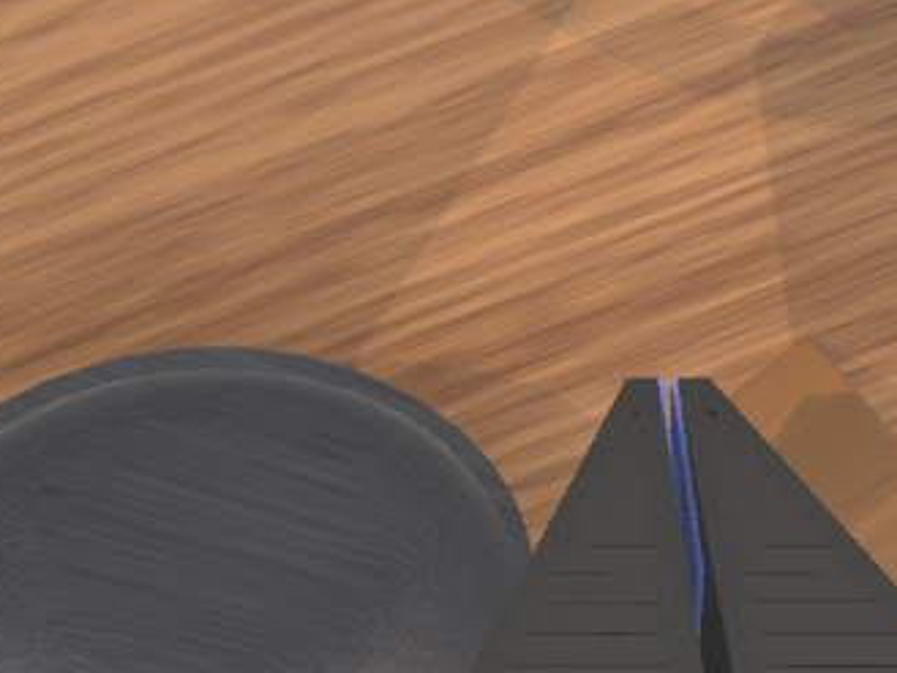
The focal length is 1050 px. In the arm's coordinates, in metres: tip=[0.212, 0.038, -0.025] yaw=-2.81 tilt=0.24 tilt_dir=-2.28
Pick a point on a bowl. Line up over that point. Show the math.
Bowl: at (192, 559)
Spot straight below the gripper: (595, 274)
Error right in the image ≈ -0.064 m
Error up in the image ≈ -0.039 m
Image right, in the arm's axes = (cos(yaw), sin(yaw)) = (cos(-2.81), sin(-2.81)) = (-0.946, -0.326)
Image up, in the arm's axes = (-sin(yaw), cos(yaw)) = (0.326, -0.946)
Move = error right × image right + error up × image up = -0.064 × (-0.946, -0.326) + (-0.039) × (0.326, -0.946) = (0.048, 0.058) m
Target = tip + move = (0.212, 0.038) + (0.048, 0.058) = (0.260, 0.096) m
Distance to move = √(0.048² + 0.058²) = 0.075 m
Lined up to begin with (within 0.02 m)? 0.075 ≥ 0.02, so no
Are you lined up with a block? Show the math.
Block: at (860, 472)
Spot straight below the gripper: (595, 274)
Error right in the image ≈ 0.029 m
Error up in the image ≈ -0.020 m
Image right, in the arm's axes = (cos(yaw), sin(yaw)) = (cos(-2.81), sin(-2.81)) = (-0.946, -0.326)
Image up, in the arm's axes = (-sin(yaw), cos(yaw)) = (0.326, -0.946)
Move = error right × image right + error up × image up = 0.029 × (-0.946, -0.326) + (-0.020) × (0.326, -0.946) = (-0.034, 0.009) m
Target = tip + move = (0.212, 0.038) + (-0.034, 0.009) = (0.178, 0.047) m
Distance to move = √((-0.034)² + 0.009²) = 0.035 m
Lined up (within 0.02 m)? 0.035 ≥ 0.02, so no
